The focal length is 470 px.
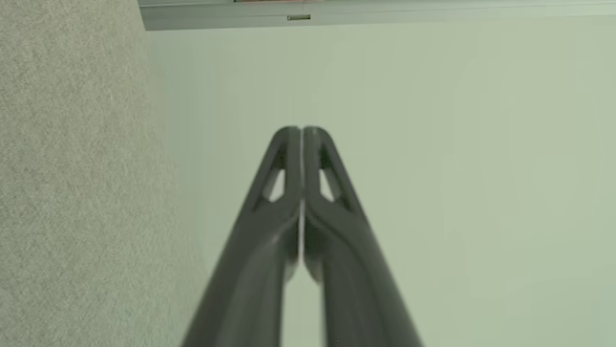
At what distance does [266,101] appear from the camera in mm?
777

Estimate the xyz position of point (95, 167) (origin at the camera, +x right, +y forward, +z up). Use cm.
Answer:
(-13.3, 28.8, 0.4)

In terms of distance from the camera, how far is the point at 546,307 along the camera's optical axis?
3.616 ft

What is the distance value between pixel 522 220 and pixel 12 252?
3.042ft

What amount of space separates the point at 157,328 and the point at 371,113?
20.31 inches

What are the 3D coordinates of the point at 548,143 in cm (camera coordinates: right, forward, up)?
(42.8, 83.6, 5.5)

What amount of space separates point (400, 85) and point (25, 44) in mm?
623

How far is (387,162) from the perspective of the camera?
85.5 cm

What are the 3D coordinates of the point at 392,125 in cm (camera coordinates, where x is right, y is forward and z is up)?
(14.7, 80.8, 8.6)

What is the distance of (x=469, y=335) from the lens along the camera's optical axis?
116.4 cm

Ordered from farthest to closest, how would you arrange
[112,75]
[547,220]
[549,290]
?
[549,290] → [547,220] → [112,75]

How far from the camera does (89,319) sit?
284 mm

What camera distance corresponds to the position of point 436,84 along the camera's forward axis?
29.91 inches

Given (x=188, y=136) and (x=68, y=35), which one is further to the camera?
(x=188, y=136)

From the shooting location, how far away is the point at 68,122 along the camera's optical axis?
25.5cm

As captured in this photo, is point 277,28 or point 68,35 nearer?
point 68,35

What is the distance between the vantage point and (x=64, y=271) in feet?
0.84

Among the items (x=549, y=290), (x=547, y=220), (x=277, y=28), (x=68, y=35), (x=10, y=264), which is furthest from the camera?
(x=549, y=290)

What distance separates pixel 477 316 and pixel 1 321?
1091 millimetres

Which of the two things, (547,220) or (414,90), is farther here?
(547,220)

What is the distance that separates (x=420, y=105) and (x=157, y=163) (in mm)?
513

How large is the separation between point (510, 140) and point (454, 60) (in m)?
0.20

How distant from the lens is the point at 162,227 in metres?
0.41
